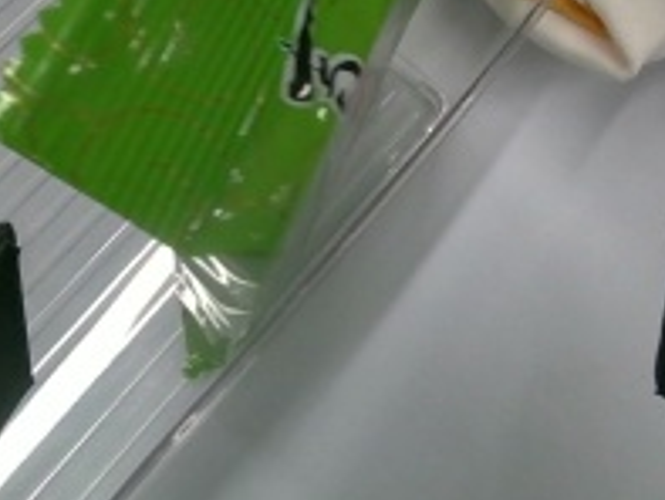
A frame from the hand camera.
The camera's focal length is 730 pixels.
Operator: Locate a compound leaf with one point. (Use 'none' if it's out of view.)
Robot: none
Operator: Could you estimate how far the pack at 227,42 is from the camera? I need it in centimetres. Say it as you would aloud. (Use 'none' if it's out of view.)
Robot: seven centimetres
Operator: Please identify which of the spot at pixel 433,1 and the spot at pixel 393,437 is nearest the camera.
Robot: the spot at pixel 393,437
